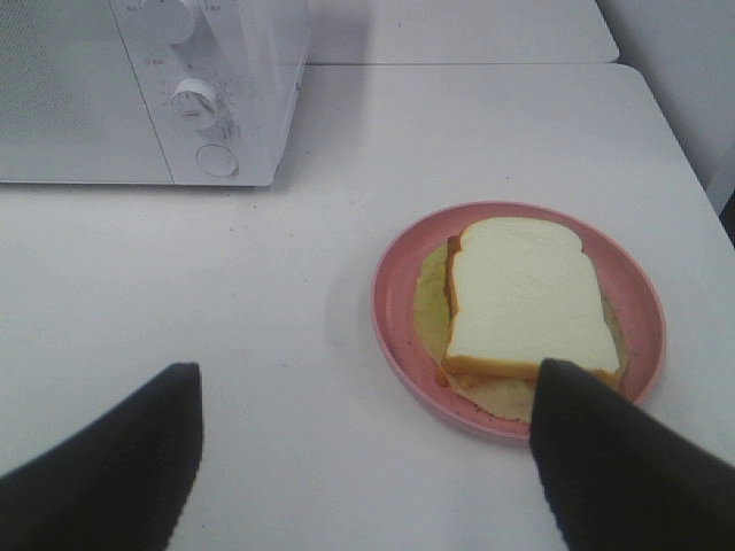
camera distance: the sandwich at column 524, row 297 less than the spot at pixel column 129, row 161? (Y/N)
Y

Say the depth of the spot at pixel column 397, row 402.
15.8 inches

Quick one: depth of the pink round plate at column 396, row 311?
17.3 inches

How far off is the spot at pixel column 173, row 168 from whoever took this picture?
20.7 inches

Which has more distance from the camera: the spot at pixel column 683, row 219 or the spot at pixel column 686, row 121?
The spot at pixel column 686, row 121

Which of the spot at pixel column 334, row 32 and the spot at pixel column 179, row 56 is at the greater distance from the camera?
The spot at pixel column 334, row 32

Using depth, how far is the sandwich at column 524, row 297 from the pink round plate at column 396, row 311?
3.8 inches

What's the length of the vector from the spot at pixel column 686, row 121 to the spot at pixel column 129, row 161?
22.2 inches

